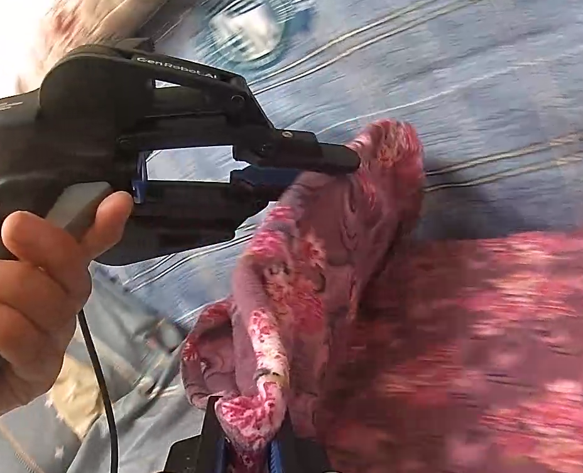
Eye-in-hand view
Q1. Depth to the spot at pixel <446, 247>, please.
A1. The depth is 297 millimeters.

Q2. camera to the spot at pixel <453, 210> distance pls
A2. Maybe 314 millimeters.

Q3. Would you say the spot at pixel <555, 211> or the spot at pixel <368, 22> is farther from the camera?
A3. The spot at pixel <368, 22> is the farther one.

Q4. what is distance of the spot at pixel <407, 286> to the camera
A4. The camera is 291 millimeters from the spot at pixel <407, 286>.

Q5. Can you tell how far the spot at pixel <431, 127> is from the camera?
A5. Maybe 309 millimeters.

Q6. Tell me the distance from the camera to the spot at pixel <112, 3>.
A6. Around 375 millimeters.

